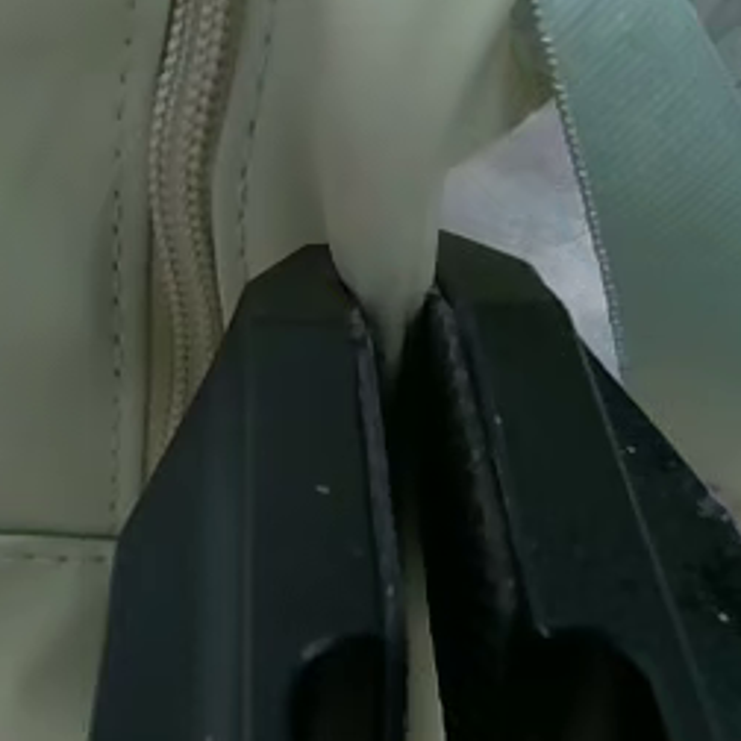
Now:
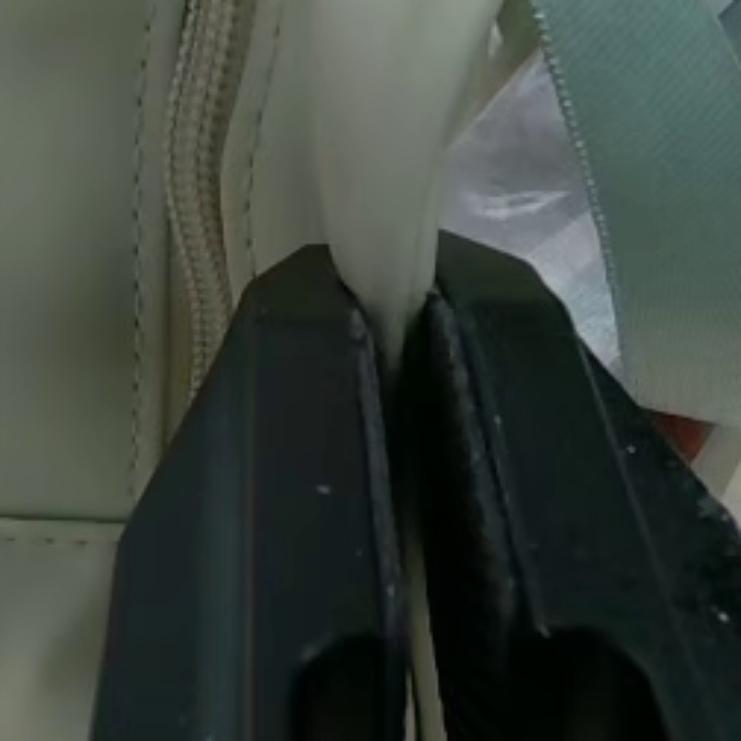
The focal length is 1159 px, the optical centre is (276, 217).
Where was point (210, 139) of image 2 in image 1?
moved
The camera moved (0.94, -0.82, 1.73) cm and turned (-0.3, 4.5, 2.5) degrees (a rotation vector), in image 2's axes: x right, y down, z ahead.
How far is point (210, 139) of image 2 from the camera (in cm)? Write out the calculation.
In image 1: it moved, so can't triangulate
Estimated depth ≈ 10.6 cm
